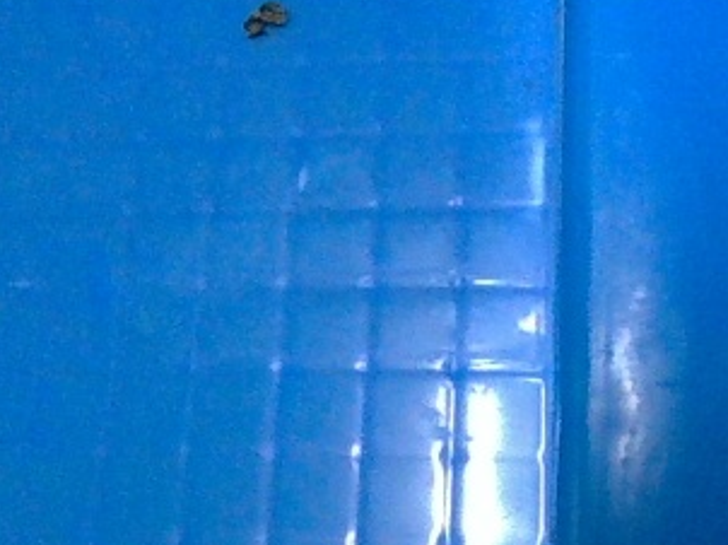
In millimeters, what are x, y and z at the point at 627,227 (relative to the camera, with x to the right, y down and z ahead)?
(19, -3, 70)

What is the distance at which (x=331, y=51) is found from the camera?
0.899ft

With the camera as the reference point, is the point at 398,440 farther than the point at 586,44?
Yes

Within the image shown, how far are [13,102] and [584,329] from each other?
0.818 feet

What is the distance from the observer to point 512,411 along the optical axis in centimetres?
22.5

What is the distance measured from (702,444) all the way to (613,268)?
0.014m

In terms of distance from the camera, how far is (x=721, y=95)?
73 millimetres

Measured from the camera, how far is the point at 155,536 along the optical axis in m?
0.232

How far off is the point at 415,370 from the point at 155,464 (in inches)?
2.66

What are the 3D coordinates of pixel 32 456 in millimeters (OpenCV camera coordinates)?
(-81, 46, 246)

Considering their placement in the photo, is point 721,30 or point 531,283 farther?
point 531,283

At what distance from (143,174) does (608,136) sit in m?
0.213

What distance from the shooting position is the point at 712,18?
75 millimetres

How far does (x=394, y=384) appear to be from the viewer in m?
0.236

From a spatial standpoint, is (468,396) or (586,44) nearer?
(586,44)

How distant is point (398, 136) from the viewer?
0.261 metres

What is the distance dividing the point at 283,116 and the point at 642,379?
21.4 cm

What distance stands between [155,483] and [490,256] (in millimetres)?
99

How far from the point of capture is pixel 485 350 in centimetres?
23.3

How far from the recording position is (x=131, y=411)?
246 millimetres

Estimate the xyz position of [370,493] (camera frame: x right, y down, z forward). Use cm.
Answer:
(0.1, 5.2, 22.5)
